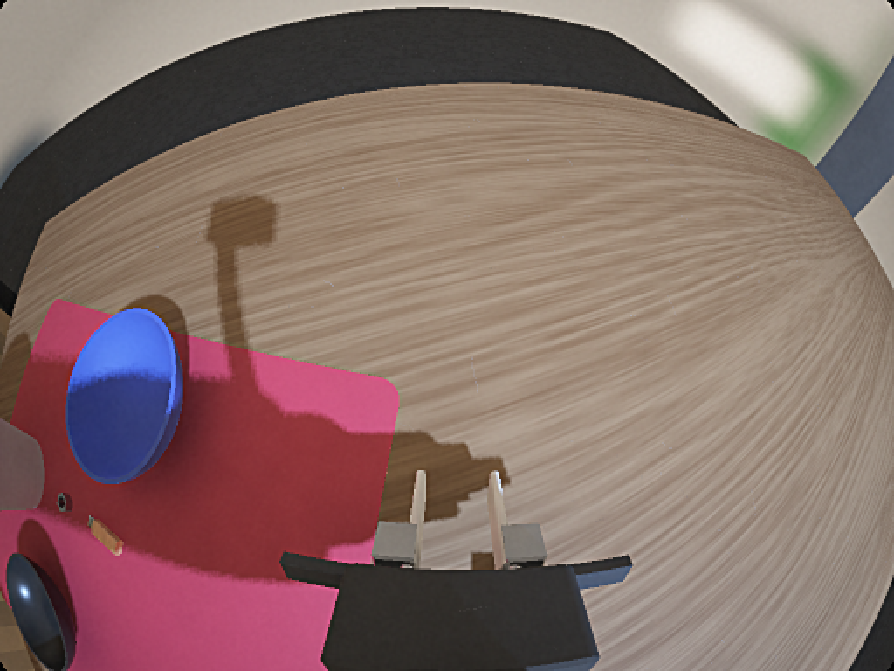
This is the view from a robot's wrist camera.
The side offset from the fingertips to the bowl located at [124, 397] works out to 211 mm to the left.
The end-effector-frame vertical offset from the gripper line to the bowl located at [124, 397] comes out to 28 mm up.
From the fingertips, the distance to the surface at [646, 147] comes to 419 mm.
Relative to the jaws, the side-to-side position of the surface at [718, 200] is 322 mm to the right.
The left-right offset of the surface at [559, 442] with respect to the end effector is 55 mm to the right.
